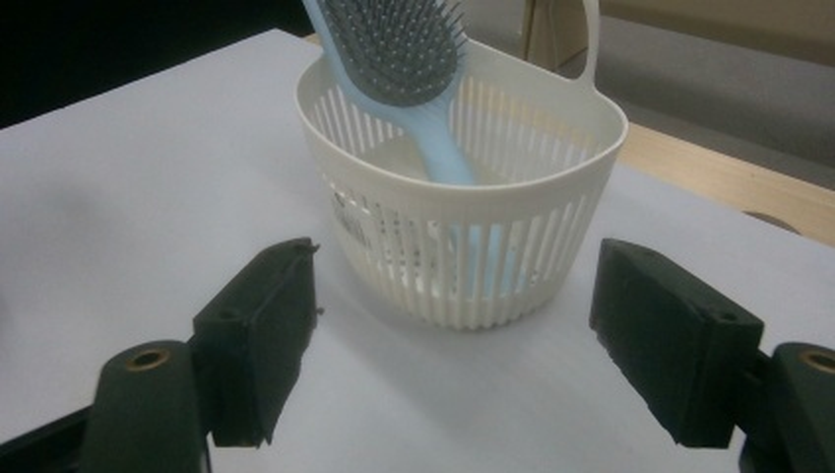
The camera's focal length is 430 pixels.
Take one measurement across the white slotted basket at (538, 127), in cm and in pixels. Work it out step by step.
True span ≈ 13.0 cm
Edge pixels: (331, 209), (619, 146)
Apparent span = √((619 − 331)² + (209 − 146)²) = 295 px
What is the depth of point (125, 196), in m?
0.32
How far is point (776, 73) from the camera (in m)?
1.56
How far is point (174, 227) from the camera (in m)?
0.29
